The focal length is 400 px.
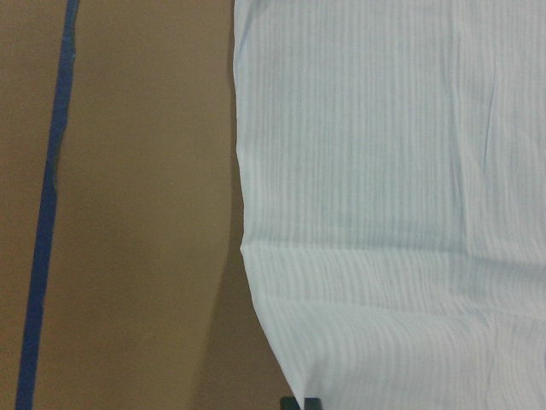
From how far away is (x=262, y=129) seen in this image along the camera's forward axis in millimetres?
253

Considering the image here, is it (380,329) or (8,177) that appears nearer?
(380,329)

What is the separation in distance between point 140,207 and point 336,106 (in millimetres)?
140

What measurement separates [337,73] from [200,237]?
0.452ft

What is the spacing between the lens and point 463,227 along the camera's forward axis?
0.254 meters

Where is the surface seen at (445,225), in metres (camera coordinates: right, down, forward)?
(0.110, 0.011, 0.254)

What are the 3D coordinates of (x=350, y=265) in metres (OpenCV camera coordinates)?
(0.048, 0.036, 0.247)

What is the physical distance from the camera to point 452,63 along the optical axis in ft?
0.871

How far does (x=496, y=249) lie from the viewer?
25.4 centimetres

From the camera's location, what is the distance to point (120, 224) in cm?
24.3

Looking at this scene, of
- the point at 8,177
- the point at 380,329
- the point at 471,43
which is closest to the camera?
the point at 380,329

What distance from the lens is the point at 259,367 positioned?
0.783ft

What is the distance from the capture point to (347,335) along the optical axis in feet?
0.674

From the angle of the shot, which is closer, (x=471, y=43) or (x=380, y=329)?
(x=380, y=329)

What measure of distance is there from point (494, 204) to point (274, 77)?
0.165 metres

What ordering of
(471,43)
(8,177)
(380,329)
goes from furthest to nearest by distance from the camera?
1. (471,43)
2. (8,177)
3. (380,329)

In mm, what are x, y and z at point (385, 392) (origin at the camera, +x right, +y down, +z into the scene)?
(57, 94, 202)

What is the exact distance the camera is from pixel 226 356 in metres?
0.238

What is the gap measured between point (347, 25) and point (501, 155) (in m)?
0.133

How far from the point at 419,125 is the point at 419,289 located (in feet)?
0.348

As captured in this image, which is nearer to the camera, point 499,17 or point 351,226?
point 351,226

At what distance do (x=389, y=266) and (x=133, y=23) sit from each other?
0.226 meters

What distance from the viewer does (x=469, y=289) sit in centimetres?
25.0
